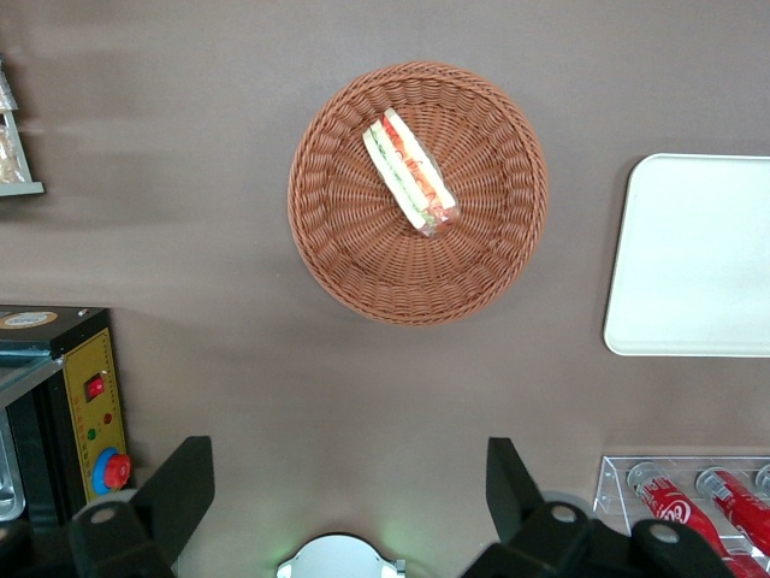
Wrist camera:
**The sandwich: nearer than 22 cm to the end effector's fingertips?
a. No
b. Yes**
a

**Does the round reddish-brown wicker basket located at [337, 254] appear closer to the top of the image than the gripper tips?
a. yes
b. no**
a

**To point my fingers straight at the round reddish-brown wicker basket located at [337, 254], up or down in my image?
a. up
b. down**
a

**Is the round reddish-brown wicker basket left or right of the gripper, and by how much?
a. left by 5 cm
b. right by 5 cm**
a

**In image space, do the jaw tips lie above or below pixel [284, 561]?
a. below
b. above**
b

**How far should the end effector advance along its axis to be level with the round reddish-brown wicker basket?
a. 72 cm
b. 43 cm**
b

